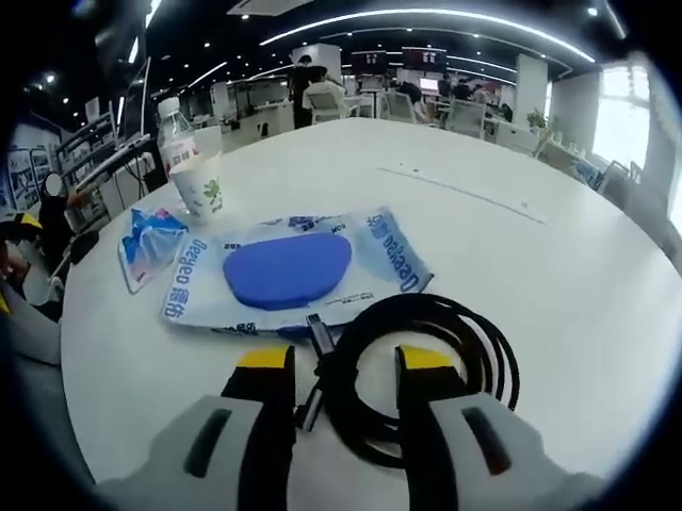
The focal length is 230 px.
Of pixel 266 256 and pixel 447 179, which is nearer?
pixel 266 256

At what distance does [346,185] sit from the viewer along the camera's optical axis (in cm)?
30.7

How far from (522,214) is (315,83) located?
2.832 meters

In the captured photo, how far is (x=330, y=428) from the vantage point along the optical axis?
9.1cm

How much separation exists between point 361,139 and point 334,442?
0.594 metres

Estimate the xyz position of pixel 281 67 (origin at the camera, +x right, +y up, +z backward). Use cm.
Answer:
(-160.1, 472.7, -417.9)

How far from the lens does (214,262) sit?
7.12 inches

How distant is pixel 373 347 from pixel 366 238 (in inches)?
3.79

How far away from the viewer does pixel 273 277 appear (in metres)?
0.163

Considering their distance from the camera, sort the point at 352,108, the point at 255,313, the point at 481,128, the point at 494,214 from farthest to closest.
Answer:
the point at 352,108
the point at 481,128
the point at 494,214
the point at 255,313

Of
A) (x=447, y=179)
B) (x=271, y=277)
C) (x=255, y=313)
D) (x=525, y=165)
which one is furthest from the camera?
(x=525, y=165)

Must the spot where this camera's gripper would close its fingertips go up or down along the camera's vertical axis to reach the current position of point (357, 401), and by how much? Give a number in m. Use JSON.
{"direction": "down", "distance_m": 0.022}

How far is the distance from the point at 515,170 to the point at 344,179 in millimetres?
430

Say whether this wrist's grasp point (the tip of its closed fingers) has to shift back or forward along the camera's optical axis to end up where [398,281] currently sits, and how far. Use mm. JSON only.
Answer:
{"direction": "forward", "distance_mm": 27}

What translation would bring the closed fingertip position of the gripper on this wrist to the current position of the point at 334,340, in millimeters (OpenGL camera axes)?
(-18, 1, -4)

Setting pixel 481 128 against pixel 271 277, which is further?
pixel 481 128

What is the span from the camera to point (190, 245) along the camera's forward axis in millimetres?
178

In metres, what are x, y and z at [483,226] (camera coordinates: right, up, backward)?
(0.162, 0.030, -0.226)

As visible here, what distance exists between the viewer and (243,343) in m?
0.132

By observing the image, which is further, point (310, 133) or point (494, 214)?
point (310, 133)

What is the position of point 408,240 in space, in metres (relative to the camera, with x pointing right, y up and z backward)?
(0.050, 0.009, -0.172)

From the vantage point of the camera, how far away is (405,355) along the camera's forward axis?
0.295 feet

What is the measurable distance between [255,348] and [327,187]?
0.771 feet

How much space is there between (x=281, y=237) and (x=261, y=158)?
0.349 metres

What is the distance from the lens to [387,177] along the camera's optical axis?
1.083 feet

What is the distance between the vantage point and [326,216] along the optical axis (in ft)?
0.741

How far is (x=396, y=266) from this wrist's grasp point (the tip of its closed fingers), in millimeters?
64
